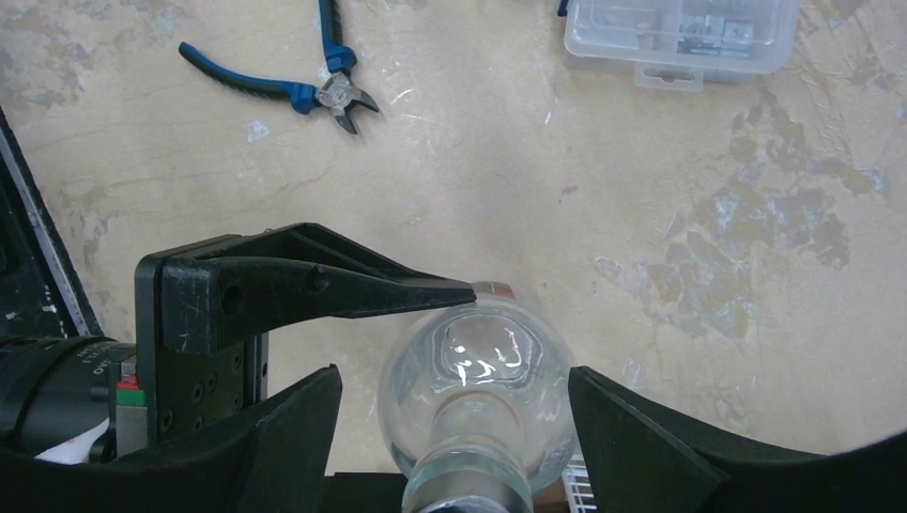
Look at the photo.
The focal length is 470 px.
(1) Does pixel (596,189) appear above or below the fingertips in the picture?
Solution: above
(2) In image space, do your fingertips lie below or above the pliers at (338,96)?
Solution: below
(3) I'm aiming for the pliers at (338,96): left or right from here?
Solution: left
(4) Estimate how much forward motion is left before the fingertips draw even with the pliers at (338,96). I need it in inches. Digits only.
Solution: 9.2
